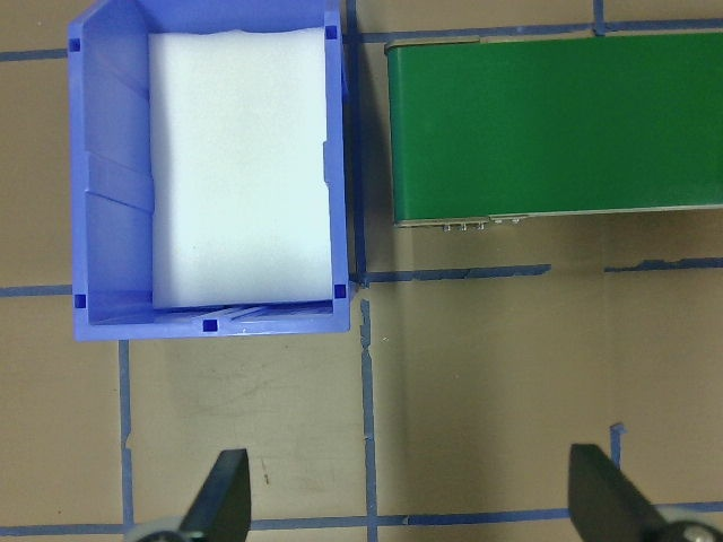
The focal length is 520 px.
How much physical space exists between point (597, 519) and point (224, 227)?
433 mm

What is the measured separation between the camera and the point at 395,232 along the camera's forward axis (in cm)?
51.8

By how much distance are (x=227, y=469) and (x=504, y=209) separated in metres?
0.371

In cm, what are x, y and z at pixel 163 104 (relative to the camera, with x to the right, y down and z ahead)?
(-19.6, -16.2, 50.6)

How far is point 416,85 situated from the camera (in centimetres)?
45.3

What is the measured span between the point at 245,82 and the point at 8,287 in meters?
0.318

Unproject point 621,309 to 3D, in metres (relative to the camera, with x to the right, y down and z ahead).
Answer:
(0.250, 0.038, 0.511)

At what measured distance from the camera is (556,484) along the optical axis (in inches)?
20.13

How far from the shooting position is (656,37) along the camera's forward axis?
445 millimetres

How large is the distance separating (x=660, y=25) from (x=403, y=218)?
32.8 cm

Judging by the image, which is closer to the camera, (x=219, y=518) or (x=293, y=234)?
(x=219, y=518)

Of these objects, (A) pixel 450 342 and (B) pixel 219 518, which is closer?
(B) pixel 219 518

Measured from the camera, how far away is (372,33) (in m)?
0.521

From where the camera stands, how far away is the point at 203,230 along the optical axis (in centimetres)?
50.0

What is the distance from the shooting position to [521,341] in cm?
51.4

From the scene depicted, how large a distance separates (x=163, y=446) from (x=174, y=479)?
0.114 ft

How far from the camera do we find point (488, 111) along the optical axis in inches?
17.76

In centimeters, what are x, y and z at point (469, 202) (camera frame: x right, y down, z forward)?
(8.9, -5.9, 45.0)

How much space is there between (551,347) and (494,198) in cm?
16.8

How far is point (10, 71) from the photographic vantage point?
531mm
